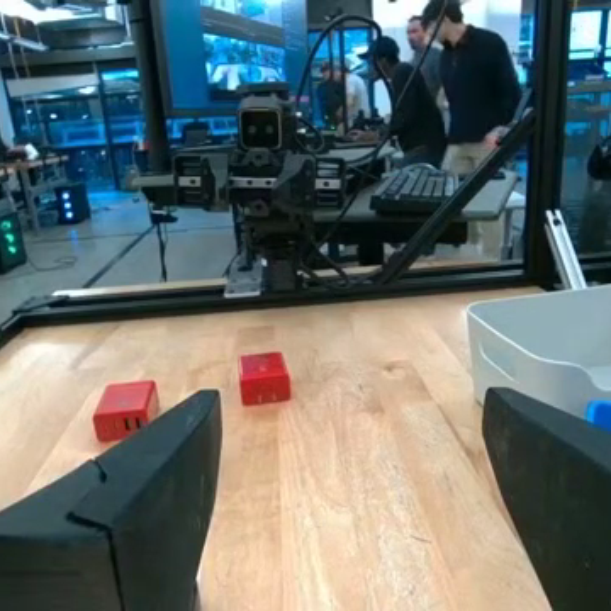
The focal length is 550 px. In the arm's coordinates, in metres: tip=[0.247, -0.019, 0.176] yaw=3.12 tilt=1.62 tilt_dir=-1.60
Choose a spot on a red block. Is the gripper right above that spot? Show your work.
Red block: pixel (263, 372)
Going straight down, the gripper lands: below the image
Gap right in the image: about -0.057 m
Gap up in the image: about 0.381 m
Image right, in the arm's axes = (cos(yaw), sin(yaw)) = (cos(3.12), sin(3.12)) = (-1.000, 0.022)
Image up, in the arm's axes = (-sin(yaw), cos(yaw)) = (-0.022, -1.000)
Move = gap right * image right + gap up * image up = -0.057 * (-1.000, 0.022) + 0.381 * (-0.022, -1.000) = (0.049, -0.382) m
Target = tip + move = (0.247, -0.019) + (0.049, -0.382) = (0.296, -0.401) m
Length of the move = sqrt(0.049^2 + (-0.382)^2) = 0.385 m
Lined up (within 0.02 m)? 0.385 >= 0.02, so no
